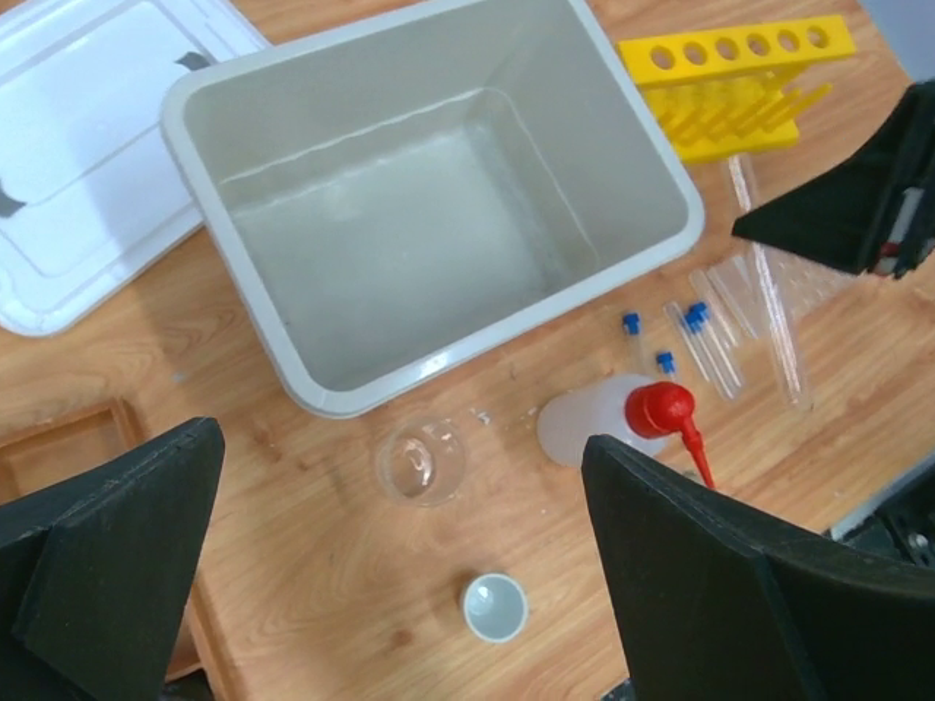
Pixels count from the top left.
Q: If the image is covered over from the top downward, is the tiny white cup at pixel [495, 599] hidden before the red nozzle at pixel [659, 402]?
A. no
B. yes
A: A.
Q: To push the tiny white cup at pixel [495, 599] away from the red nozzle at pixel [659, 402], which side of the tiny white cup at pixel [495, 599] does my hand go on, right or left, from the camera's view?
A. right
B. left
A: A.
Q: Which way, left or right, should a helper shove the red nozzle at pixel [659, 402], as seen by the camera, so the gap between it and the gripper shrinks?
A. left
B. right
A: A.
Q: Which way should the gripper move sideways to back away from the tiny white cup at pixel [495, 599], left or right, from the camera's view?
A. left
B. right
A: A.
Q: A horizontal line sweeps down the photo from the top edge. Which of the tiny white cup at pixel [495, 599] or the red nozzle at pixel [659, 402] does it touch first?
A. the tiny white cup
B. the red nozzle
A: B.
